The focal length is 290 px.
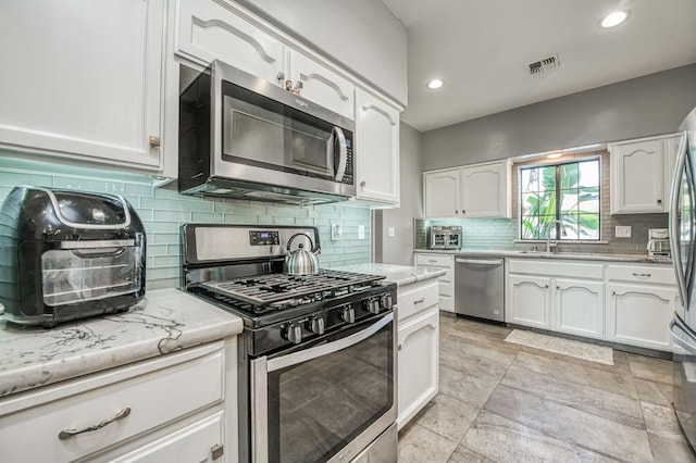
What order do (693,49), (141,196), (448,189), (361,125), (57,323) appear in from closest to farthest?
1. (57,323)
2. (141,196)
3. (361,125)
4. (693,49)
5. (448,189)

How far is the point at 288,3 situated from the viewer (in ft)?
4.48

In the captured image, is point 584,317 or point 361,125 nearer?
point 361,125

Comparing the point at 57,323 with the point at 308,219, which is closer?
the point at 57,323

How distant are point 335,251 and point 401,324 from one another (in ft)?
2.42

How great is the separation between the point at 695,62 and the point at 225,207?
420cm

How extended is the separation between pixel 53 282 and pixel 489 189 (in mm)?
4030

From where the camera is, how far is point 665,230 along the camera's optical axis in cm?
271

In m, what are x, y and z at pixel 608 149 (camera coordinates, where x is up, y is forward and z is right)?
(0.88, 3.09, 2.80)

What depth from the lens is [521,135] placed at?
3.53 meters

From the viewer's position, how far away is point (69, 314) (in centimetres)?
77

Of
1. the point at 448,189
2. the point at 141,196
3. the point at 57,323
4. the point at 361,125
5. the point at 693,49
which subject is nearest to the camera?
the point at 57,323

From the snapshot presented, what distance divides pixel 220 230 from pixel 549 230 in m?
3.86

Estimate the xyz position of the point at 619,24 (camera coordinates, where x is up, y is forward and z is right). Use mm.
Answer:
(1556, 2162, 2038)

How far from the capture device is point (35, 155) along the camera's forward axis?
84 cm

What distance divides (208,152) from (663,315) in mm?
3698

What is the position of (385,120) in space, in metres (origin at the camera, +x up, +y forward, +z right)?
(0.78, 2.02, 0.26)

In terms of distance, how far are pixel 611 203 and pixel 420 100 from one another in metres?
2.30

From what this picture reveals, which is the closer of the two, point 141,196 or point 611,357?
point 141,196

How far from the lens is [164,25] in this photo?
103 centimetres

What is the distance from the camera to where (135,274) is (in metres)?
0.93

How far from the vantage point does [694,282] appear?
4.72 feet

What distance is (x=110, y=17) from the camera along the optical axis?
93cm
